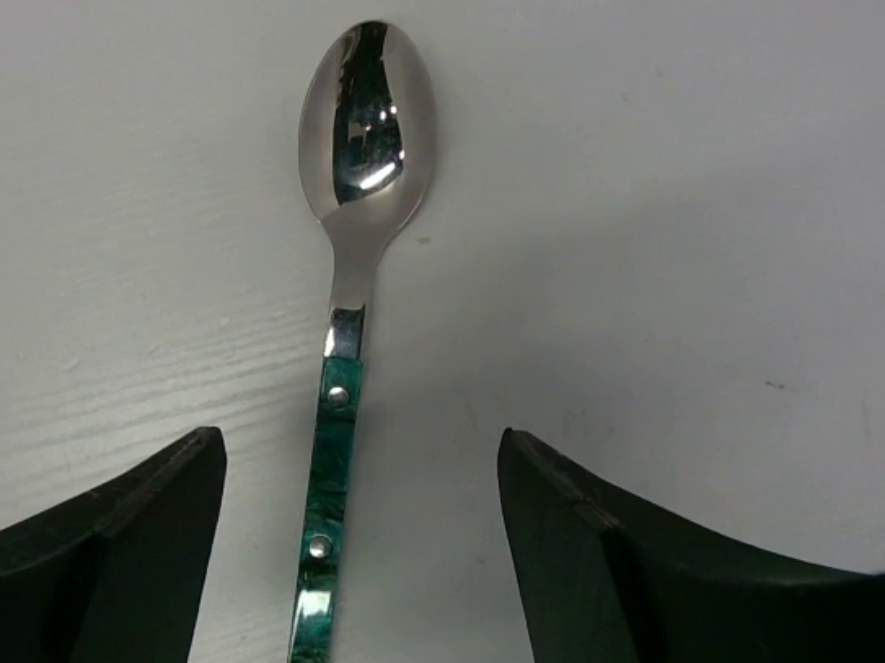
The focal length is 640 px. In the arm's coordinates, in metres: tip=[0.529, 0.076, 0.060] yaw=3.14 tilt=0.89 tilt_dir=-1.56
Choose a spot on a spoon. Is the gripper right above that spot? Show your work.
Spoon: at (361, 119)
Where the gripper would land: (364, 424)
Error right in the image ≈ 0.001 m
Error up in the image ≈ 0.088 m
Image right, in the arm's axes = (cos(yaw), sin(yaw)) = (cos(3.14), sin(3.14)) = (-1.000, 0.002)
Image up, in the arm's axes = (-sin(yaw), cos(yaw)) = (-0.002, -1.000)
Move = error right × image right + error up × image up = 0.001 × (-1.000, 0.002) + 0.088 × (-0.002, -1.000) = (-0.001, -0.088) m
Goal = tip + move = (0.529, 0.076) + (-0.001, -0.088) = (0.528, -0.012) m
Length of the move = √((-0.001)² + (-0.088)²) = 0.088 m
Lined up (within 0.02 m)? 0.088 ≥ 0.02, so no
